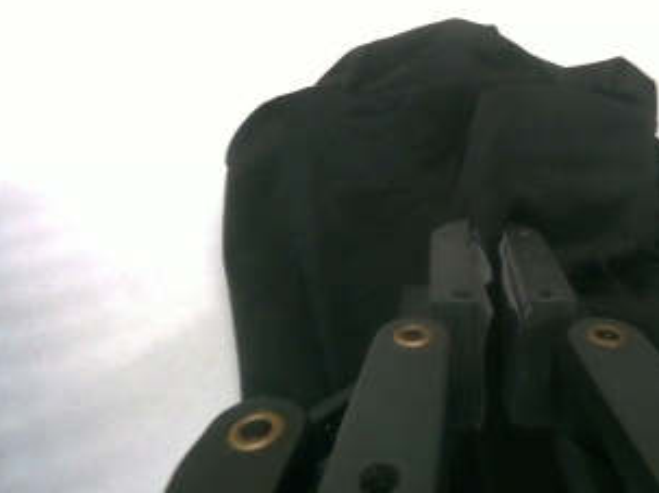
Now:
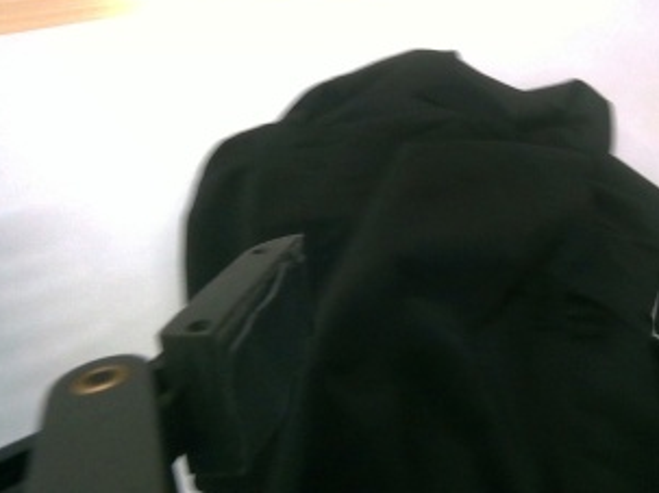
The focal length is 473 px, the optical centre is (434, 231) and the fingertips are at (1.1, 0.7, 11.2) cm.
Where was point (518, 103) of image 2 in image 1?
[566, 77]
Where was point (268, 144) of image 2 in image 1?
[315, 113]
